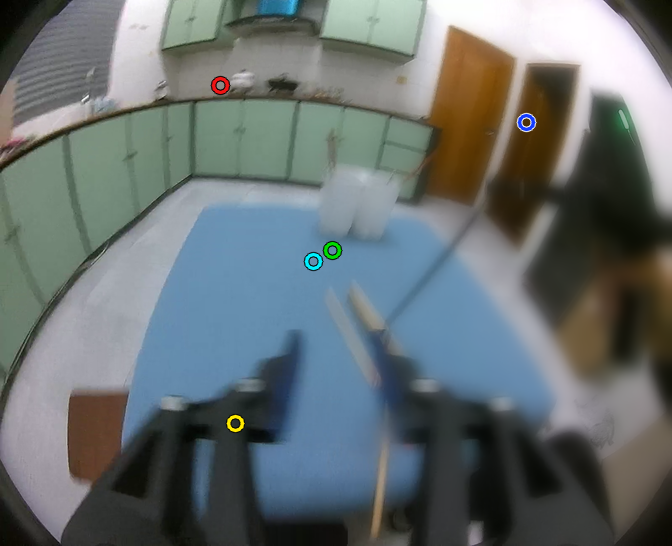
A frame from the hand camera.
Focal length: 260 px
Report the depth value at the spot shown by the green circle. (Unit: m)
That's 0.47m.
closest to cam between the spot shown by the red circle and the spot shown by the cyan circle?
The spot shown by the cyan circle is closer.
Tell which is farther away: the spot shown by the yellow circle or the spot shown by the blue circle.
The spot shown by the blue circle is further.
